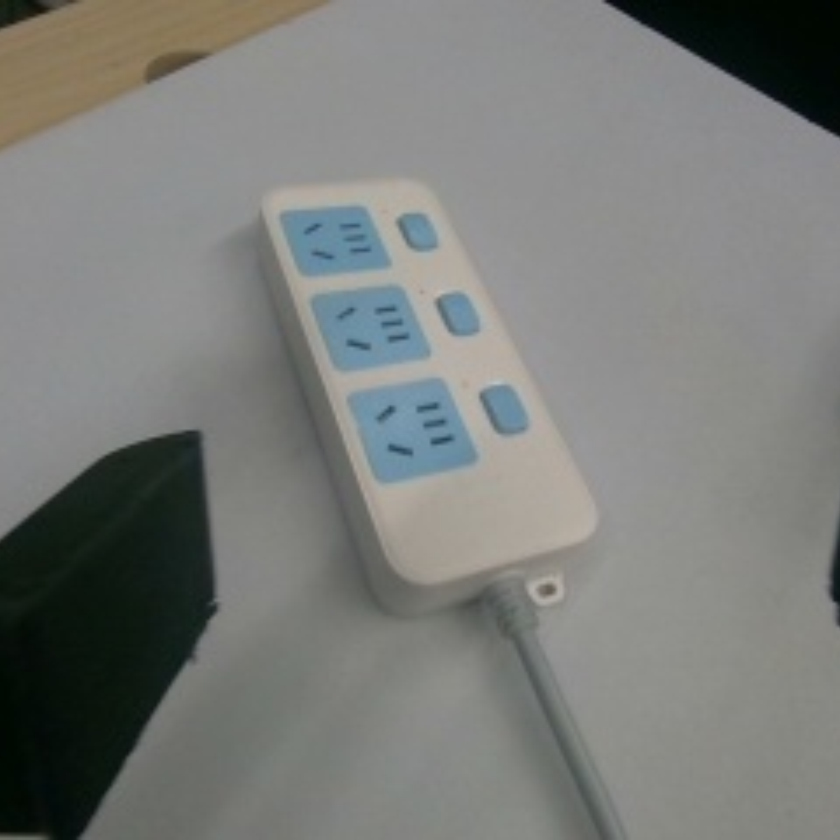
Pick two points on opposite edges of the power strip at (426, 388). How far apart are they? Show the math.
Actual size ≈ 7.3 cm
Edge pixels: (319, 427), (517, 357)
Size in the image = √((517 - 319)² + (427 - 357)²) = 210 px
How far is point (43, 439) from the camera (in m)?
0.240
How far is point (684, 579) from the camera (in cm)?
26.8
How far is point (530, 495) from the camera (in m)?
0.238
